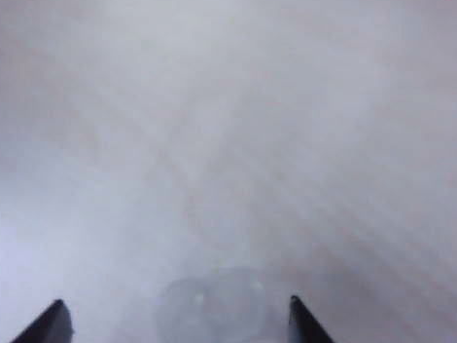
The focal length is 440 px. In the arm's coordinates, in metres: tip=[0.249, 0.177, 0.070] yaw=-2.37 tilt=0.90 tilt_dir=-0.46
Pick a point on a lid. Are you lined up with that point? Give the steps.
Lid: pixel (211, 318)
Spot straight below the gripper: (251, 292)
Error right in the picture ~ -0.013 m
Error up in the picture ~ -0.008 m
Picture right, in the arm's axes = (cos(yaw), sin(yaw)) = (cos(-2.37), sin(-2.37)) = (-0.717, -0.697)
Picture up, in the arm's axes = (-sin(yaw), cos(yaw)) = (0.697, -0.717)
Move = error right * picture right + error up * picture up = -0.013 * (-0.717, -0.697) + (-0.008) * (0.697, -0.717) = (0.004, 0.015) m
Target = tip + move = (0.249, 0.177) + (0.004, 0.015) = (0.253, 0.192) m
Distance to move = sqrt(0.004**2 + 0.015**2) = 0.016 m
Lined up (within 0.02 m)? 0.016 < 0.02, so yes
